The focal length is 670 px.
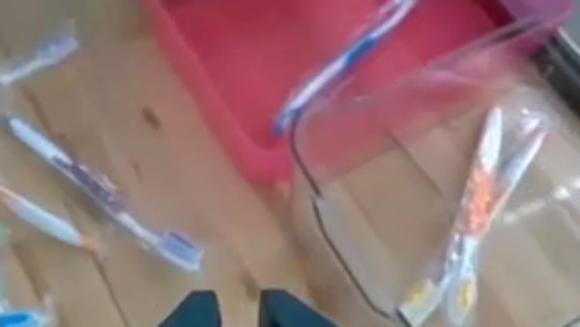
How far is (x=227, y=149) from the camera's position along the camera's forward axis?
1.517 ft

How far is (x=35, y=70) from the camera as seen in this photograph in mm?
489

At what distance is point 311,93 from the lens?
0.496 meters

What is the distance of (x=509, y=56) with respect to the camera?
19.47 inches

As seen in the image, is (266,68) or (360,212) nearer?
(360,212)

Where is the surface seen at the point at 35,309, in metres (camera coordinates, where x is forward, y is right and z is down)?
(0.404, -0.161, 0.092)

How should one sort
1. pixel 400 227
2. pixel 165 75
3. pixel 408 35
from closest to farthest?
pixel 400 227, pixel 165 75, pixel 408 35

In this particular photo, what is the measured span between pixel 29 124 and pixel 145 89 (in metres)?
0.088

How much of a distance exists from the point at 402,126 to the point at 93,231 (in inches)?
8.82

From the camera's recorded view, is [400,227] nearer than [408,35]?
Yes

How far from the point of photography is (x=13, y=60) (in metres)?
0.490

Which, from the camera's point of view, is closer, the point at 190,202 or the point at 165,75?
the point at 190,202

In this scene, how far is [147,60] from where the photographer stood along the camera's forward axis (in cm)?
50.6

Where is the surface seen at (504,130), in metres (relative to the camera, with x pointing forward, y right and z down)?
(0.502, 0.148, -0.022)

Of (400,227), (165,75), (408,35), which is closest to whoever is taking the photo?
(400,227)

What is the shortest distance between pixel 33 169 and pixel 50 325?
0.114 m

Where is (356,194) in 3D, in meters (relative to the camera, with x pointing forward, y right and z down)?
(0.475, 0.044, 0.022)

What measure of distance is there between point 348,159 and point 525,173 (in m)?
0.124

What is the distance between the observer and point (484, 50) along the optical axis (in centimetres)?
45.8

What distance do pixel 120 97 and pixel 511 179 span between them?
0.912 ft

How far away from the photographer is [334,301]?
0.438 metres

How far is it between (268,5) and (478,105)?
0.577 feet

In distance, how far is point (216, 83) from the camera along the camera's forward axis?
50.5cm
